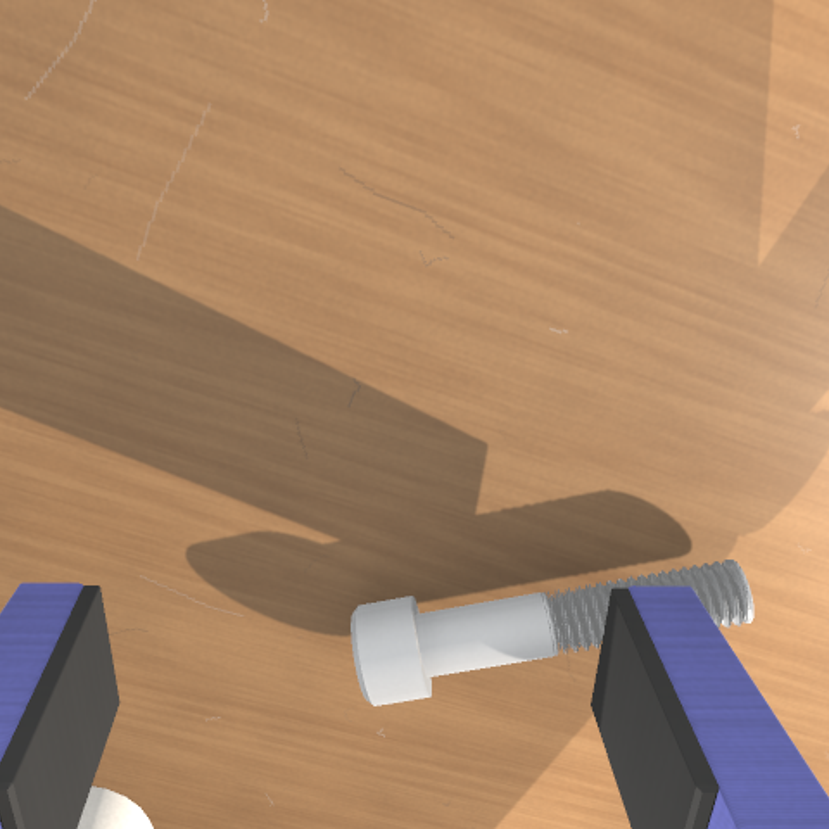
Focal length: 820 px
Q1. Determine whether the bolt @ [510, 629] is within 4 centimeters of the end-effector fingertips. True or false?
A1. True

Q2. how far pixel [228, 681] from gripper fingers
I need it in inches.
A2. 1.5 inches

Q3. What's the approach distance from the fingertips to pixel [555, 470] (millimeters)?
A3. 15 millimeters

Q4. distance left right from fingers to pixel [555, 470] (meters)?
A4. Right 0.030 meters

